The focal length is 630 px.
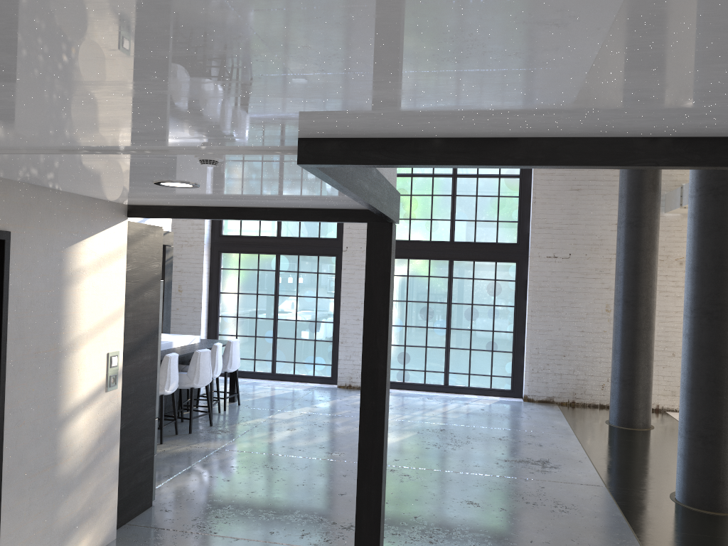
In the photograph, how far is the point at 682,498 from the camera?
5481 mm

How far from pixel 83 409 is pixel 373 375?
1810mm

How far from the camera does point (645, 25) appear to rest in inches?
40.6

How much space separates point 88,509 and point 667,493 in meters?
4.86

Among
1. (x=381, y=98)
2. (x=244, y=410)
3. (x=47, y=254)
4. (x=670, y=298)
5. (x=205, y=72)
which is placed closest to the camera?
(x=205, y=72)

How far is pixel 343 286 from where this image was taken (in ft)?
34.5

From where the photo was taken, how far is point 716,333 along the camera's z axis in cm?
529

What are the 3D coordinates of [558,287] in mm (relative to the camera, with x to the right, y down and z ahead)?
(3039, 76, 9854)

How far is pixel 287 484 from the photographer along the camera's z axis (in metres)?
5.57

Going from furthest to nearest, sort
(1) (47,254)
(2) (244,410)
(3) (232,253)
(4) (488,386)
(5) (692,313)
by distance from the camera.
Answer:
(3) (232,253)
(4) (488,386)
(2) (244,410)
(5) (692,313)
(1) (47,254)

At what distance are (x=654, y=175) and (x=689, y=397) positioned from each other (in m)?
3.85

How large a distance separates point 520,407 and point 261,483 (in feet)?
16.6

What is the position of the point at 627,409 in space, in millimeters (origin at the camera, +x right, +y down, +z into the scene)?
(3483, 1672, 8336)

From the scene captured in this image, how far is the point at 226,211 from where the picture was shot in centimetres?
415

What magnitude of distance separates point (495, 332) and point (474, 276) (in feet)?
3.23

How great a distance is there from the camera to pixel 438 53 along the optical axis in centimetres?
120

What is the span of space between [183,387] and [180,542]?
121 inches

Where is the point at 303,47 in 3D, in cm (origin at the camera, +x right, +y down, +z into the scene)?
(-11, -45, 119)

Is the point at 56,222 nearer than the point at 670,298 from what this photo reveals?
Yes

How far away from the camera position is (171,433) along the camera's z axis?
7158 mm

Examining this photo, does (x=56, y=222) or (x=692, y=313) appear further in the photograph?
(x=692, y=313)

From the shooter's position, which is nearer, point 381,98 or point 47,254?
point 381,98

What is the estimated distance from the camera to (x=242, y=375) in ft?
36.5
